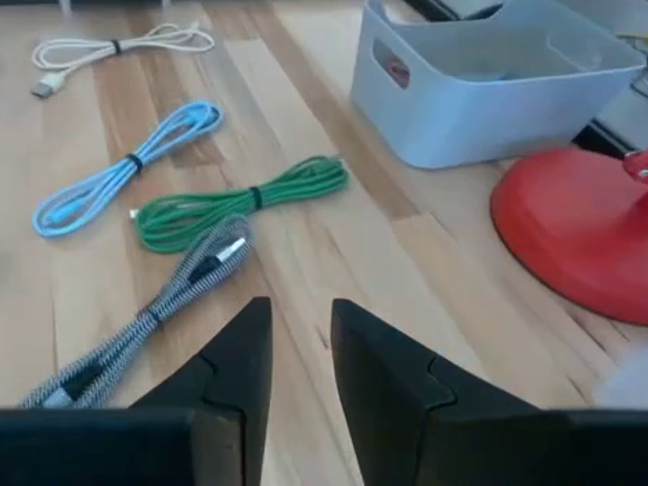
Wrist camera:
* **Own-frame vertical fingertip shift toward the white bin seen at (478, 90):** up
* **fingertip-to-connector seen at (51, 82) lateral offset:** 187 millimeters to the left
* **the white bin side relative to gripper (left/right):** right
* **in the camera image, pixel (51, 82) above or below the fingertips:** above
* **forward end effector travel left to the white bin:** 220 millimeters
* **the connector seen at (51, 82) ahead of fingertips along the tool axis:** 310 millimeters
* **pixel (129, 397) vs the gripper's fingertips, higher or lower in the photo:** lower
